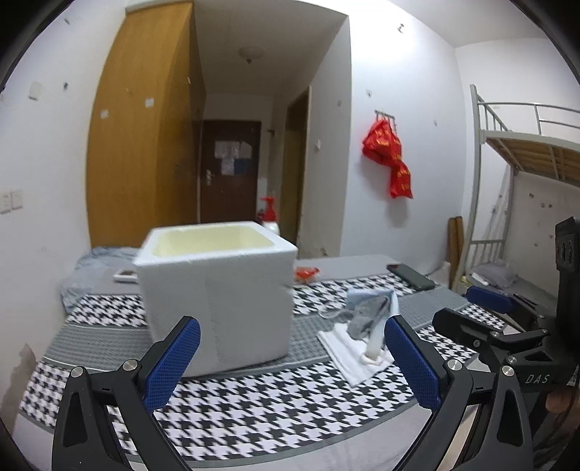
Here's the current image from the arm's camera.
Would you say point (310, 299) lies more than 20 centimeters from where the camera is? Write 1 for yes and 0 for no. 1
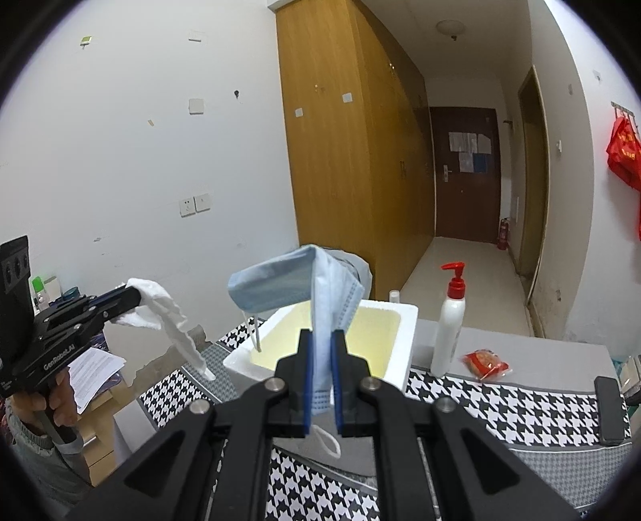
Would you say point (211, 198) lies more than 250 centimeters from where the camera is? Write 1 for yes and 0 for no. 0
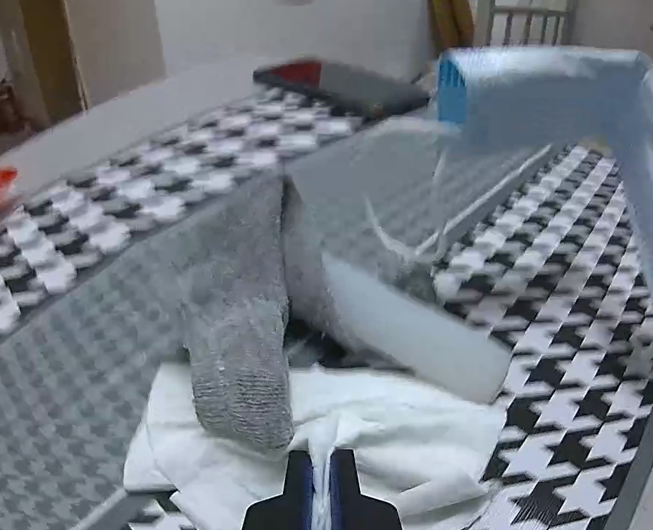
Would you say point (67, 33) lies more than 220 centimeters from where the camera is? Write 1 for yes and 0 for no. 0
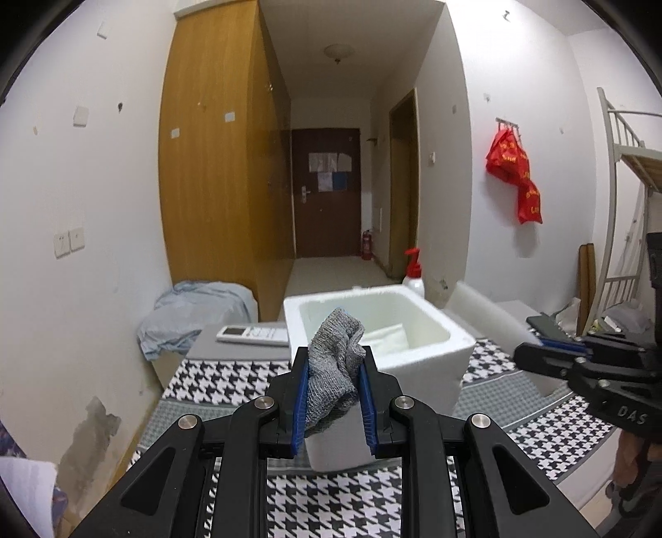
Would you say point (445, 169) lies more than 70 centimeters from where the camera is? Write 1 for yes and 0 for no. 1
